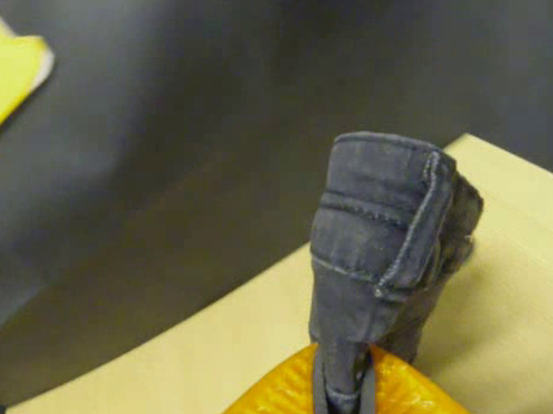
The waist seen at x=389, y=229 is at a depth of 10.1 cm.
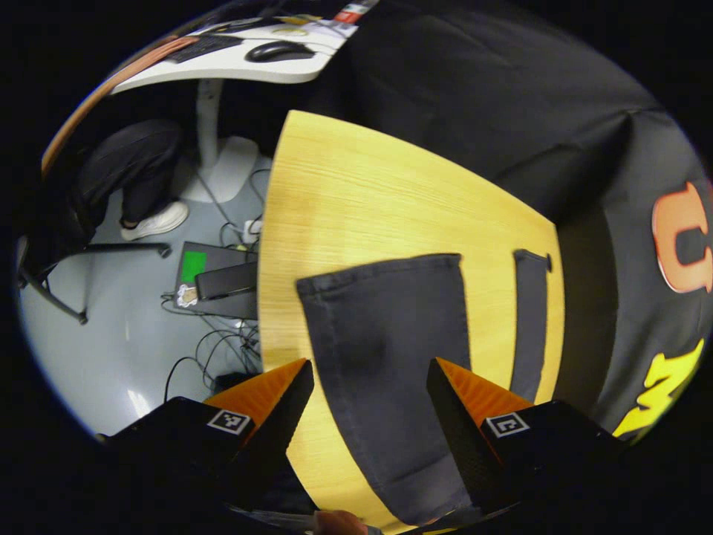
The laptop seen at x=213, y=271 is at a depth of 41.8 cm.
